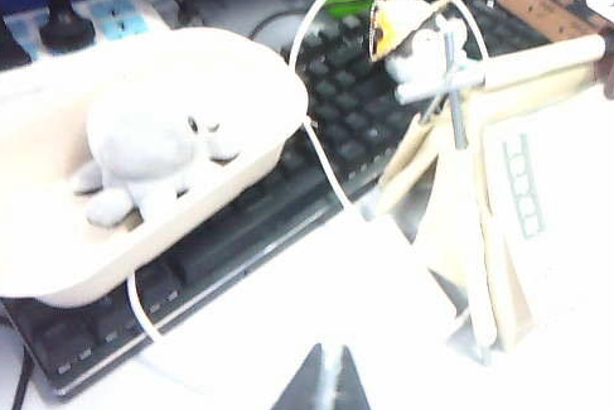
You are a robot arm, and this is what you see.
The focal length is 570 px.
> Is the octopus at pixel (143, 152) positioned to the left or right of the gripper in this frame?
Hmm, left.
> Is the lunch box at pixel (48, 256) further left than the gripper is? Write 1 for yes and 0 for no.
1
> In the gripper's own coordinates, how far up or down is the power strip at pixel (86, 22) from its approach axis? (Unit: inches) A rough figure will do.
It's 3 in down.
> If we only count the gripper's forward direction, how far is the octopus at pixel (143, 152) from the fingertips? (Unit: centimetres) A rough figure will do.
Close to 18 cm.
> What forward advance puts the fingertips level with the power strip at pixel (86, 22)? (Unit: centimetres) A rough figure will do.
The power strip at pixel (86, 22): 37 cm.
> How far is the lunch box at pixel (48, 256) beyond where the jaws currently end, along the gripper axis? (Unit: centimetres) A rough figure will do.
Close to 16 cm.
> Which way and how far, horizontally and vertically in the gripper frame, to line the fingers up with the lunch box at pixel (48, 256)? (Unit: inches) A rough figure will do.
Go 7 in to the left and 5 in down.
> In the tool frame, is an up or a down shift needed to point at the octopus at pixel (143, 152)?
In the gripper frame, pointing straight at the octopus at pixel (143, 152) requires the gripper to move down.
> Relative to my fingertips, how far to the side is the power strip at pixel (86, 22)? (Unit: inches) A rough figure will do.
9 in to the left.
